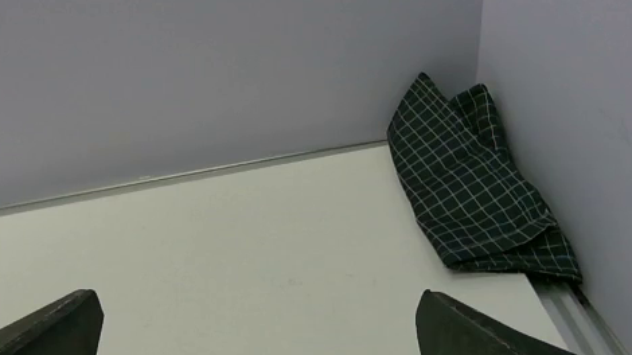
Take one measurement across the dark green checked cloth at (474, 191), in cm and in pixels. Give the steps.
Physical size: about 13.2 cm
Edges: (418, 222), (517, 169)
Size in the image = sqrt((517 - 418)^2 + (222 - 169)^2) = 112 px
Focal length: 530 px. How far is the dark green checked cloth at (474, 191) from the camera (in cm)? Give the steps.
Depth = focal length * physical size / size in the image = 530 * 13.2 / 112 = 62.5 cm
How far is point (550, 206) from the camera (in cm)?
61.2
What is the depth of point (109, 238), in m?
0.72
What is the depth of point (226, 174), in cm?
80.6
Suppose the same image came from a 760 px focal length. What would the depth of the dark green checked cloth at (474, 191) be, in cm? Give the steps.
Depth = focal length * physical size / size in the image = 760 * 13.2 / 112 = 89.6 cm
